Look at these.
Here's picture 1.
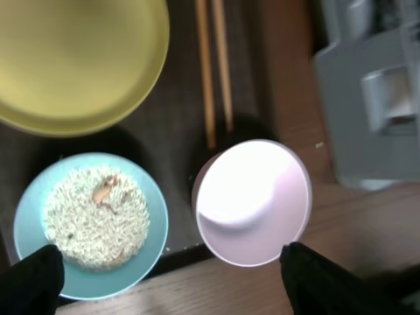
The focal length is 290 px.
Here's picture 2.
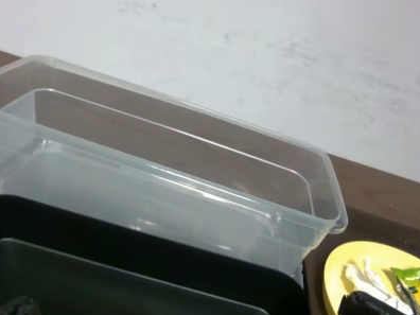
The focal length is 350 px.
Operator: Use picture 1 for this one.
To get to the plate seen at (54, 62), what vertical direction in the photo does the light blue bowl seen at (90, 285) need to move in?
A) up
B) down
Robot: A
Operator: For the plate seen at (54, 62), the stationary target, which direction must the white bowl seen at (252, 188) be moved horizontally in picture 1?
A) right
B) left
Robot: B
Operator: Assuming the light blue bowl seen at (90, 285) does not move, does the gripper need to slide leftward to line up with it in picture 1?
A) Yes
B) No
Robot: A
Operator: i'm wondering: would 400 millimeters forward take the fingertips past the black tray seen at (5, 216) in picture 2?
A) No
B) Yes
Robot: B
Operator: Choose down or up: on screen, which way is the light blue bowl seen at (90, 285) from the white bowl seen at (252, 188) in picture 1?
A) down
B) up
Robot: A
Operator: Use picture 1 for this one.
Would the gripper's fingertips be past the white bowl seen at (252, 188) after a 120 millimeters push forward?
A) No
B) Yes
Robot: A
